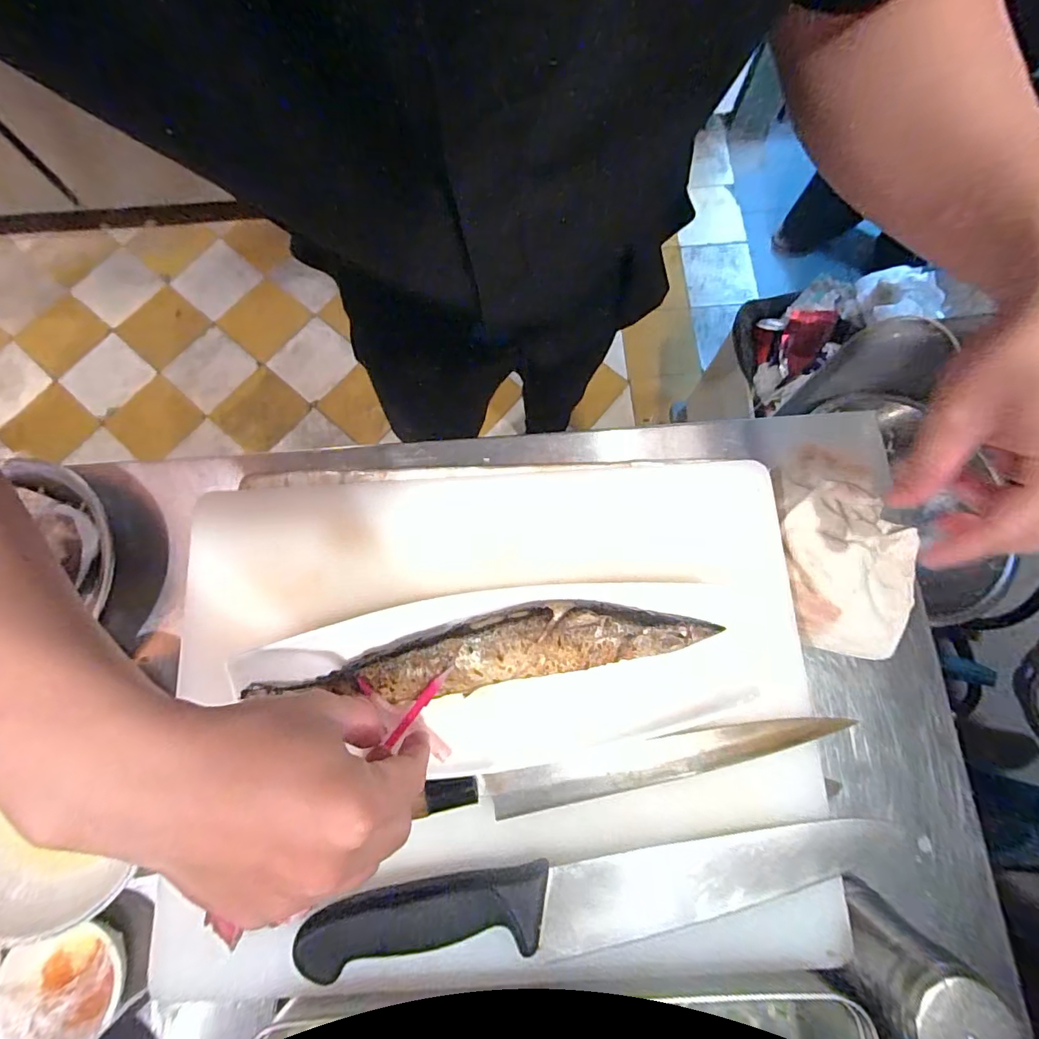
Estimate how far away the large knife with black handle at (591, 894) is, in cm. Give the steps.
Edge pixels: (293, 947), (848, 867)
Actual span ≈ 31.1 cm
Span in the image = √((848 − 293)² + (947 − 867)²) = 561 px
Focal length ≈ 480 px
Distance = focal length × actual span / span in the image = 480 × 31.1 / 561 = 26.6 cm
